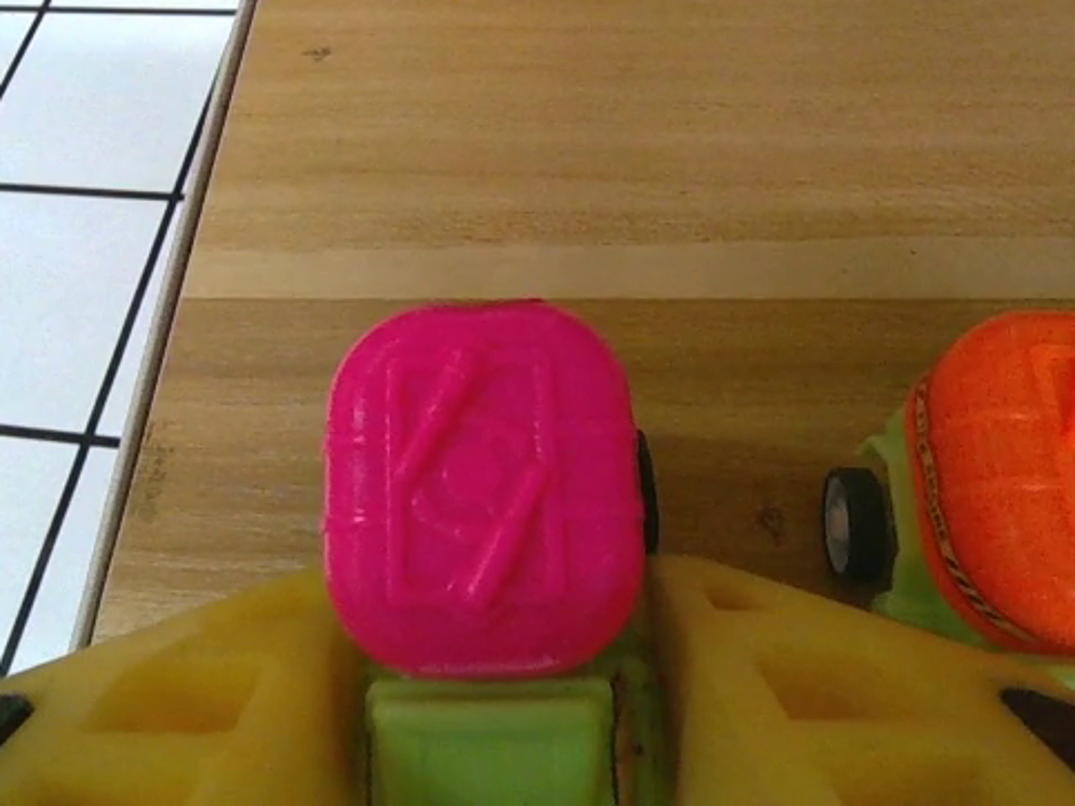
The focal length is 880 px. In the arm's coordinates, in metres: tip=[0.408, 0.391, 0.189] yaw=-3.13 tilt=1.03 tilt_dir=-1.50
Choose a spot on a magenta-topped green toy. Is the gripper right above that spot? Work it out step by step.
Magenta-topped green toy: pixel (484, 484)
Spot straight below the gripper: (506, 605)
Gap right in the image: about 0.002 m
Gap up in the image: about 0.001 m
Image right, in the arm's axes = (cos(yaw), sin(yaw)) = (cos(-3.13), sin(-3.13)) = (-1.000, -0.012)
Image up, in the arm's axes = (-sin(yaw), cos(yaw)) = (0.012, -1.000)
Move = gap right * image right + gap up * image up = 0.002 * (-1.000, -0.012) + 0.001 * (0.012, -1.000) = (-0.002, -0.001) m
Goal = tip + move = (0.408, 0.391) + (-0.002, -0.001) = (0.406, 0.390) m
Length of the move = sqrt((-0.002)^2 + (-0.001)^2) = 0.002 m
Lined up (within 0.02 m)? 0.002 < 0.02, so yes
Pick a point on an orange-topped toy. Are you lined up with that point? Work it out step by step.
Orange-topped toy: pixel (1067, 484)
Spot straight below the gripper: (506, 605)
Gap right in the image: about 0.049 m
Gap up in the image: about 0.002 m
Image right, in the arm's axes = (cos(yaw), sin(yaw)) = (cos(-3.13), sin(-3.13)) = (-1.000, -0.012)
Image up, in the arm's axes = (-sin(yaw), cos(yaw)) = (0.012, -1.000)
Move = gap right * image right + gap up * image up = 0.049 * (-1.000, -0.012) + 0.002 * (0.012, -1.000) = (-0.049, -0.003) m
Goal = tip + move = (0.408, 0.391) + (-0.049, -0.003) = (0.359, 0.388) m
Length of the move = sqrt((-0.049)^2 + (-0.003)^2) = 0.049 m
Lined up (within 0.02 m)? 0.049 >= 0.02, so no
